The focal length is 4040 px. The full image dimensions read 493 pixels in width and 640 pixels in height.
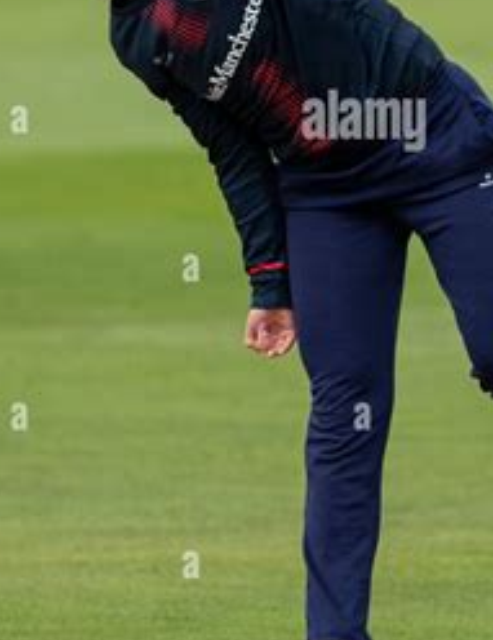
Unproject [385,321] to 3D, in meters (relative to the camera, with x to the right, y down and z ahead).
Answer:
(0.35, 0.00, 10.21)

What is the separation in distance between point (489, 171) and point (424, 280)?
8.36m

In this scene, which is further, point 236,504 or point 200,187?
point 200,187

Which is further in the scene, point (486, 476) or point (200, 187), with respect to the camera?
point (200, 187)

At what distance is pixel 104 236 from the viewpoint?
19354 mm

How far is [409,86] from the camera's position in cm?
1007

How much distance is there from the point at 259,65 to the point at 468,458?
4.80 m

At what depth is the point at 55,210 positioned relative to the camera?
20.1 m

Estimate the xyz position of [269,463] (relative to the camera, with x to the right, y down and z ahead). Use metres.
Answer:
(0.08, 0.51, 14.38)

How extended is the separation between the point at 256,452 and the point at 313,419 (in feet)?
14.2

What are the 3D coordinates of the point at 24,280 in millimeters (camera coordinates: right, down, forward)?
(-997, -180, 18198)

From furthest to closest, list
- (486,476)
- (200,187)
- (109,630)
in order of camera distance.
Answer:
(200,187)
(486,476)
(109,630)

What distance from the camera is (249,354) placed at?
1651cm

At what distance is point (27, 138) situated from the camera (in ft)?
73.0

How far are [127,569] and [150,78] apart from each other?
117 inches

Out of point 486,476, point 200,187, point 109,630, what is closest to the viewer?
point 109,630

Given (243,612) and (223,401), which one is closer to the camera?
(243,612)

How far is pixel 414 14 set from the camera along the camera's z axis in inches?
1004

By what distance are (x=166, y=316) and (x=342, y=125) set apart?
7.40 metres

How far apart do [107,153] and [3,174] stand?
0.83 metres

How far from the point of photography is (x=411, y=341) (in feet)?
54.9

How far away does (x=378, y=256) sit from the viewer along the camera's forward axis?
33.4ft

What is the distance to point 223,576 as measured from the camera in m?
12.6
